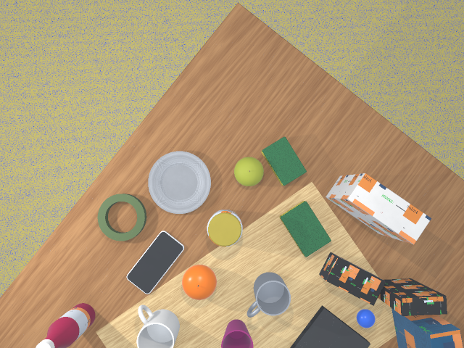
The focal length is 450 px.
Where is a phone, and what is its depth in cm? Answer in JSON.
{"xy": [155, 262], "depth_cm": 108.0}
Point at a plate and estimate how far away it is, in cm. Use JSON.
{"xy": [179, 182], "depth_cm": 109.1}
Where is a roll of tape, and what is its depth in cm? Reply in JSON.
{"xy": [106, 225], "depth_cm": 106.7}
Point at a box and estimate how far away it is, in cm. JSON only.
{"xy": [351, 278], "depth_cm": 101.1}
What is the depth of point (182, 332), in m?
1.083
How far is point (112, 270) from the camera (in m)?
1.087
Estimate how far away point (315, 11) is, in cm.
176.6
